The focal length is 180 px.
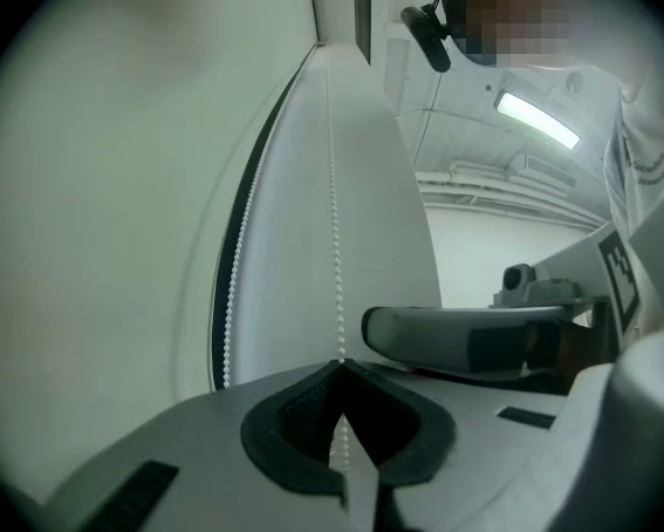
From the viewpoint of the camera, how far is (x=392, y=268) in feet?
0.560

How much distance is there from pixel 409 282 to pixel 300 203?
0.159m

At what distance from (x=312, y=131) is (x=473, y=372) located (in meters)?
0.356

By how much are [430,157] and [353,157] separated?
1952mm

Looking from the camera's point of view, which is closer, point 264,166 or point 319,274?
point 319,274

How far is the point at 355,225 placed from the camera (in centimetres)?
19.3

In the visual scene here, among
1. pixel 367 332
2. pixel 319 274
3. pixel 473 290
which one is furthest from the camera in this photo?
pixel 473 290

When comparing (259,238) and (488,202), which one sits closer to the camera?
(259,238)

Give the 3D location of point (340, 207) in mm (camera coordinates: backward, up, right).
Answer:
(-203, 68, 9)

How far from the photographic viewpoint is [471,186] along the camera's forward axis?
151.2 centimetres

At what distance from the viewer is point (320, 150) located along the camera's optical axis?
24.6 cm

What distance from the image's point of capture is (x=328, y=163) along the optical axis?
234 millimetres

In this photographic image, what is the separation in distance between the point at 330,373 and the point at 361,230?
0.475 feet

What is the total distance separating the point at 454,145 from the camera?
1383 millimetres

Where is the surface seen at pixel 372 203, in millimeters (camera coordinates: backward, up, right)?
(-199, 74, 47)

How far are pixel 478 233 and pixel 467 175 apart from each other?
0.728m

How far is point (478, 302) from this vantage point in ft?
4.911

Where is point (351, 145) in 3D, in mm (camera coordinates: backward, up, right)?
(-238, 180, 29)

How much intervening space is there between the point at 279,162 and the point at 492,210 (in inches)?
102.25

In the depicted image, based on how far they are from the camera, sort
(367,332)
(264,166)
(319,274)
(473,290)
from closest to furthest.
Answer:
(367,332), (319,274), (264,166), (473,290)

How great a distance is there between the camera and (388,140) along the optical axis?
0.234 meters

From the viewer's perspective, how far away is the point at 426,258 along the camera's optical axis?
0.554ft

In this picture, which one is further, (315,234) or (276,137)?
(276,137)
